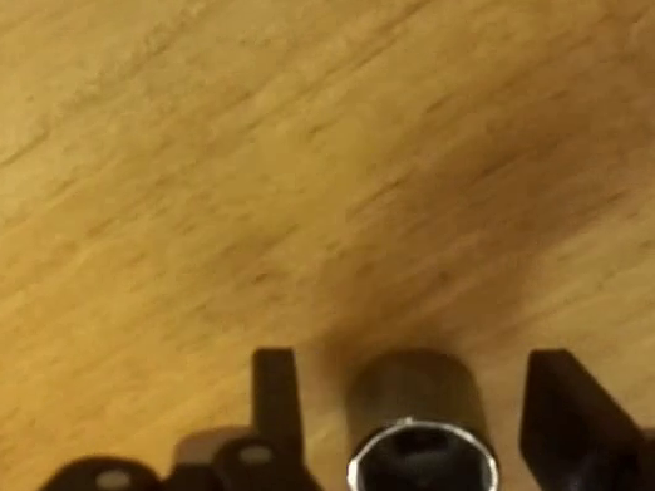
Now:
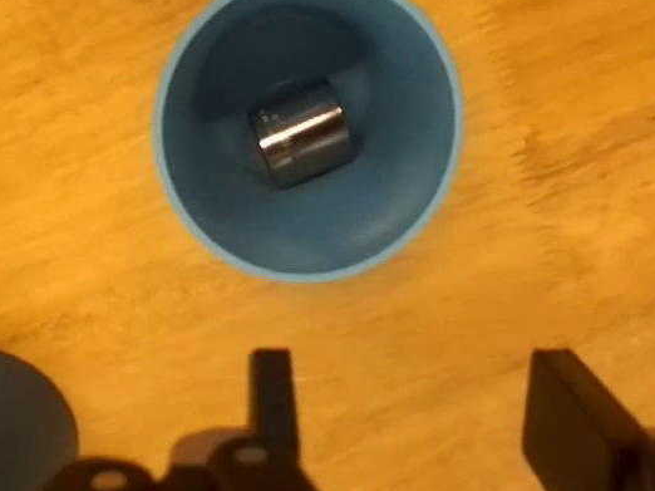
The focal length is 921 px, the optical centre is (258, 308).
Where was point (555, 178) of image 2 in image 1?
out of view
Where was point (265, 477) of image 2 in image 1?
on the gripper
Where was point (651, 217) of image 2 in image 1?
out of view
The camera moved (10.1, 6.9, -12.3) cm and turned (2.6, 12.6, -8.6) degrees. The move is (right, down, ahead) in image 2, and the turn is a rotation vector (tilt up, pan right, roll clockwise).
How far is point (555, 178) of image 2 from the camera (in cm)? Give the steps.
Same point in image 1: out of view, so can't triangulate
Depth ≈ 31.9 cm
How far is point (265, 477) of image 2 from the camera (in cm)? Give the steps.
Same point in image 1: it moves with the camera, so can't triangulate
Depth ≈ 12.0 cm
